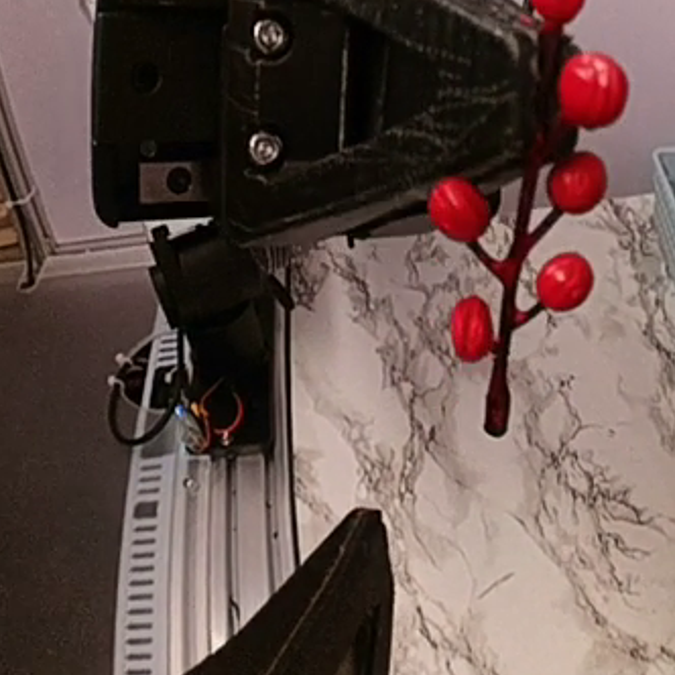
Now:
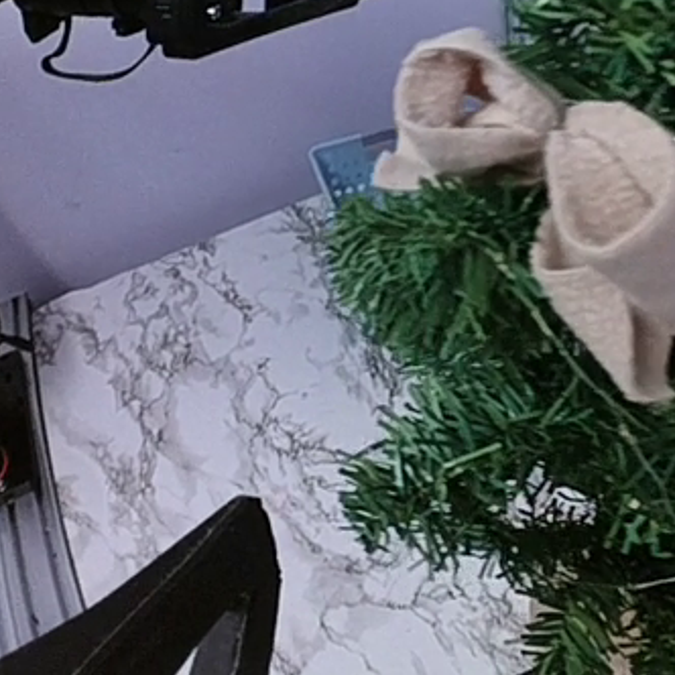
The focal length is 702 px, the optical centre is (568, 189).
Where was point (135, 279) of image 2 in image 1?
[421, 237]
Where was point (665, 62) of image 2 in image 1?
out of view
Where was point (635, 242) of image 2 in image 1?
out of view
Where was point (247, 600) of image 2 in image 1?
on the gripper
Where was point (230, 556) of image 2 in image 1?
on the gripper
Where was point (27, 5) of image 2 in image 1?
moved
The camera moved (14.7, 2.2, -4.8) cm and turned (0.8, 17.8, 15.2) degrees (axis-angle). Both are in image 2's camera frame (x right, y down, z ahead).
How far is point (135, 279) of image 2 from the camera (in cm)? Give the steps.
Match in image 1: (421, 237)
Lens distortion: too large to triangulate
Depth: about 67.7 cm
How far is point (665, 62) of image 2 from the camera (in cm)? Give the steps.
Match in image 1: out of view, so can't triangulate
Depth: about 16.3 cm
